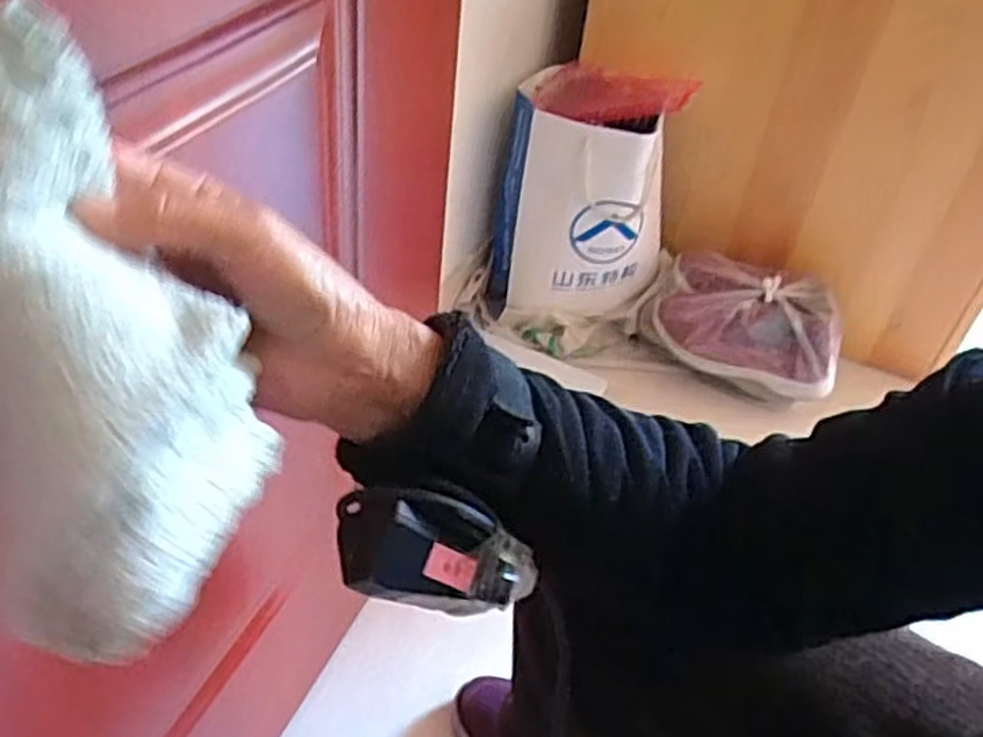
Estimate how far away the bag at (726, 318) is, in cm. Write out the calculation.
Edges: (640, 301), (840, 354)
True size ≈ 30.2 cm
Size in pixels = √((840 - 640)² + (354 - 301)²) = 207 px
Focal length ≈ 820 px
Depth = focal length × true size / size in pixels = 820 × 30.2 / 207 = 119.6 cm
